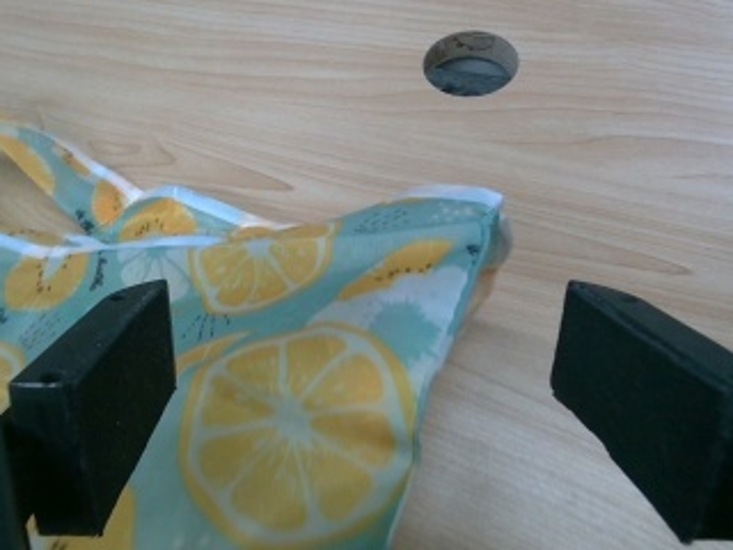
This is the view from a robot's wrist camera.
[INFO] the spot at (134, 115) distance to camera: 11.0 inches.
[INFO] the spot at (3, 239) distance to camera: 8.9 inches.
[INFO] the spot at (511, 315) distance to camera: 8.3 inches.
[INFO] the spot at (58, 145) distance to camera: 9.8 inches.
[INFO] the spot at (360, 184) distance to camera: 9.6 inches.
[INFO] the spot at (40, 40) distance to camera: 12.7 inches.
